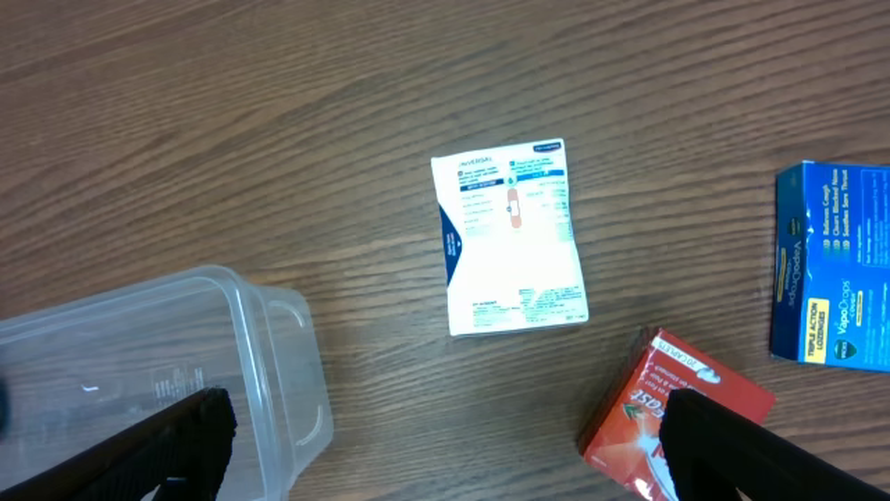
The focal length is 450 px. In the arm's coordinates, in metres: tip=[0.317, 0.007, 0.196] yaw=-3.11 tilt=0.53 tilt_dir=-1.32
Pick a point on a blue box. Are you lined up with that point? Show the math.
Blue box: at (832, 196)
Where the gripper would land: (479, 335)
Offset right in the picture ≈ 0.196 m
Offset up in the picture ≈ 0.079 m
Picture right, in the arm's axes = (cos(yaw), sin(yaw)) = (cos(-3.11), sin(-3.11)) = (-1.000, -0.032)
Picture up, in the arm's axes = (-sin(yaw), cos(yaw)) = (0.032, -1.000)
Move = offset right × picture right + offset up × picture up = 0.196 × (-1.000, -0.032) + 0.079 × (0.032, -1.000) = (-0.193, -0.085) m
Goal = tip + move = (0.317, 0.007) + (-0.193, -0.085) = (0.124, -0.078) m
Distance to move = √((-0.193)² + (-0.085)²) = 0.211 m
Lined up (within 0.02 m)? 0.211 ≥ 0.02, so no
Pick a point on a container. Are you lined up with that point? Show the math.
Container: at (109, 355)
Where the gripper would land: (479, 335)
Offset right in the picture ≈ -0.282 m
Offset up in the picture ≈ -0.027 m
Picture right, in the arm's axes = (cos(yaw), sin(yaw)) = (cos(-3.11), sin(-3.11)) = (-1.000, -0.032)
Picture up, in the arm's axes = (-sin(yaw), cos(yaw)) = (0.032, -1.000)
Move = offset right × picture right + offset up × picture up = -0.282 × (-1.000, -0.032) + (-0.027) × (0.032, -1.000) = (0.281, 0.036) m
Goal = tip + move = (0.317, 0.007) + (0.281, 0.036) = (0.598, 0.043) m
Distance to move = √(0.281² + 0.036²) = 0.283 m
Lined up (within 0.02 m)? 0.283 ≥ 0.02, so no
